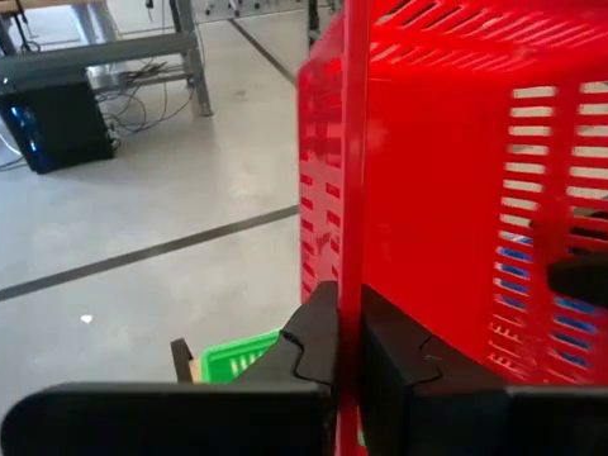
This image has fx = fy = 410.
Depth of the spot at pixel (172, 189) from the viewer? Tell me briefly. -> I'd estimate 2.34 meters.
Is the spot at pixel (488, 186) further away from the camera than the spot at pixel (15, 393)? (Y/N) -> N
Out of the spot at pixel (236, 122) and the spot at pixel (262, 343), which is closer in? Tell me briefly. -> The spot at pixel (262, 343), I think.
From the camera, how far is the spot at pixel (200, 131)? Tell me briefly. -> Its depth is about 2.86 meters.
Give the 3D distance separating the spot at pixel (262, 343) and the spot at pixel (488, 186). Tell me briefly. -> My estimate is 0.20 meters.
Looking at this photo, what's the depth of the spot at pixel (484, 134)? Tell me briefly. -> 0.18 meters from the camera.
